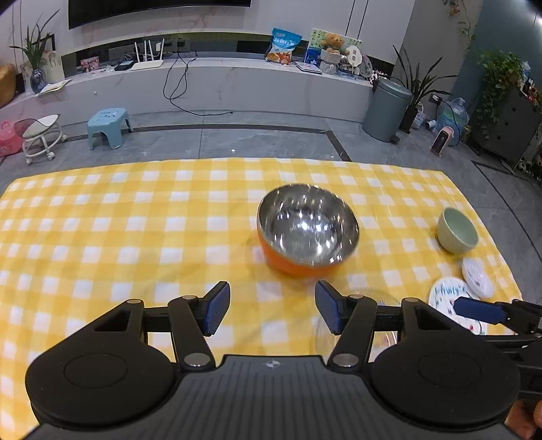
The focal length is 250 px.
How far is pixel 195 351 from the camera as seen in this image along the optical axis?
0.208ft

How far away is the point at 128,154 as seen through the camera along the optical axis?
1080mm

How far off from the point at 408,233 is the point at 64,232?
1.956 feet

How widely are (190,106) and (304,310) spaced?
1496mm

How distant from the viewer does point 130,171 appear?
41.8cm

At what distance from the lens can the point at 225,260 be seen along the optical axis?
331mm

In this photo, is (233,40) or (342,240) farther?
(233,40)

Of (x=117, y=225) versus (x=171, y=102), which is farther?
(x=171, y=102)

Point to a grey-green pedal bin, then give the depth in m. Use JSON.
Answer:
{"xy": [386, 110], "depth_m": 1.406}

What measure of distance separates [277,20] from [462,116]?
1.774m

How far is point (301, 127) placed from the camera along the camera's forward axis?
1.463 metres

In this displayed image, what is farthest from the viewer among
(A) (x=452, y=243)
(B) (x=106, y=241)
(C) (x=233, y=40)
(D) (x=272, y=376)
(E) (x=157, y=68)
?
(C) (x=233, y=40)

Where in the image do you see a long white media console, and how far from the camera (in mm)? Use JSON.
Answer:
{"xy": [220, 81], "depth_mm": 1325}

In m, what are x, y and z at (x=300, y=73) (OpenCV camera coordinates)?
(0.175, -0.946, 1.364)

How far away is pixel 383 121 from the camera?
1.469 metres

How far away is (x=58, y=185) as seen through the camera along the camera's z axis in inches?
14.50

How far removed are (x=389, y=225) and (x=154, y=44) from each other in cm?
168.5

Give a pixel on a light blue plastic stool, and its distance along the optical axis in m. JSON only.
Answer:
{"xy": [108, 127], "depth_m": 1.008}

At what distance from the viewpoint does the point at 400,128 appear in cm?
177.0

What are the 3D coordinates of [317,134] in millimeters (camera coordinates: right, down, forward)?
(275, -554, 1444)

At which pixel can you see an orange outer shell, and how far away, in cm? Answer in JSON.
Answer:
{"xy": [294, 267], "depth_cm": 27.2}
